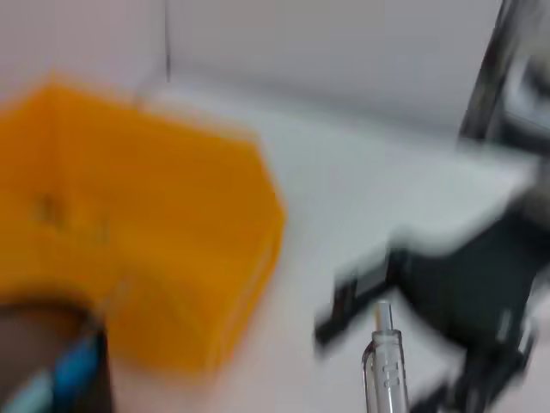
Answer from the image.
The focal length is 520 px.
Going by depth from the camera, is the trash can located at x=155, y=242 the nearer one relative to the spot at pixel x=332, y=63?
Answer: yep
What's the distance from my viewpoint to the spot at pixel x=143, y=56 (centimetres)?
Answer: 63.7 centimetres
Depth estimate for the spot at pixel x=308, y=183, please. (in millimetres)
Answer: 518 millimetres
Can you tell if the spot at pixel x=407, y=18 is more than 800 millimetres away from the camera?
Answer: nope
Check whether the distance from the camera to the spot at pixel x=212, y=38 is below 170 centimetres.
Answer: yep
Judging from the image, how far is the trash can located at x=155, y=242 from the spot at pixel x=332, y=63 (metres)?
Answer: 0.349 metres
